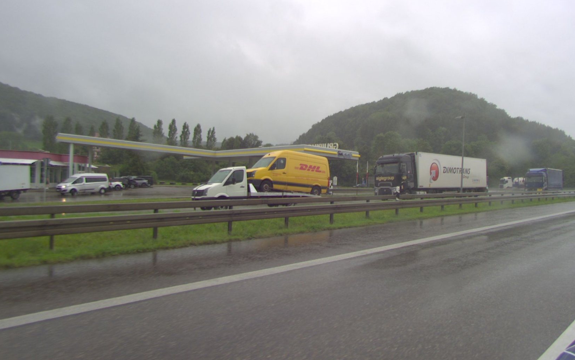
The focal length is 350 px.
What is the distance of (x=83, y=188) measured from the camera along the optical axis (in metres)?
38.5

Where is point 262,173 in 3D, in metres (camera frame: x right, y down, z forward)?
(-1.35, -0.31, 18.79)

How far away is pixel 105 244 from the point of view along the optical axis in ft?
24.1

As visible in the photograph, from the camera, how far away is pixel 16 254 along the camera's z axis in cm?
657

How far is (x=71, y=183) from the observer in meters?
37.5

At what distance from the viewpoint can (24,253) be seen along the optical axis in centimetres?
658

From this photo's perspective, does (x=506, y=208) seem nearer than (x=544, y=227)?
No

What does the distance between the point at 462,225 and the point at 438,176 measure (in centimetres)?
1983

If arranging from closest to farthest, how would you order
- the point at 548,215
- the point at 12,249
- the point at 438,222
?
the point at 12,249 → the point at 438,222 → the point at 548,215

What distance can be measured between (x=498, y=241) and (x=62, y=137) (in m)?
52.2

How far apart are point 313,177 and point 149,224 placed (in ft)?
45.9

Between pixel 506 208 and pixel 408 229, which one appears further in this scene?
pixel 506 208

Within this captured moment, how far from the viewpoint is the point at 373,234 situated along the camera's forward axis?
9.67 m

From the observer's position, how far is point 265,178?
19.2 meters

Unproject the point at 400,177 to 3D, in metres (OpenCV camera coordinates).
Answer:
(8.80, -0.19, 26.84)

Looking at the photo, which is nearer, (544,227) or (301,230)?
(301,230)

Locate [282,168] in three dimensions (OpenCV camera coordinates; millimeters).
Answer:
(-304, -640, 19609)

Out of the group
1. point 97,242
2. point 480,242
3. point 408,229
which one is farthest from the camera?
point 408,229

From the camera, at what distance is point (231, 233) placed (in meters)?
9.37

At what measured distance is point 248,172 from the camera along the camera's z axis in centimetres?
1855

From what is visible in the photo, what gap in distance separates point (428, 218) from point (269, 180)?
863cm

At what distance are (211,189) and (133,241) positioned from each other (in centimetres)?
918

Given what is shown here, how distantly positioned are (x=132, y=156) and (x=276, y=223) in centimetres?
6687
